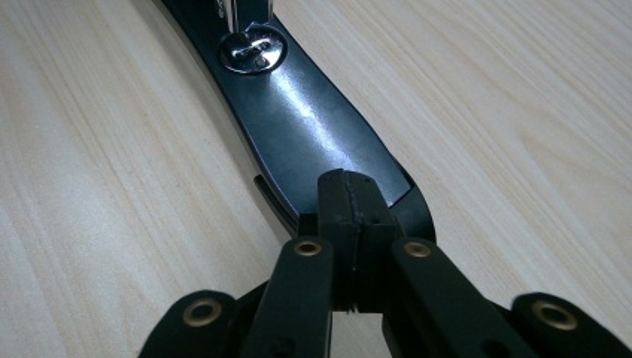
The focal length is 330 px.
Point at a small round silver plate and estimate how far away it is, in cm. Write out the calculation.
Pixel: (254, 48)
Edge pixels: (221, 49), (285, 49)
Size in the image = 285 - 221 = 64 px
Actual size: about 2.6 cm
Distance = focal length * actual size / size in the image = 330 * 2.6 / 64 = 13.4 cm
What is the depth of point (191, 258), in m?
0.118
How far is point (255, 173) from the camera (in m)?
0.132
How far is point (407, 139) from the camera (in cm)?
14.8
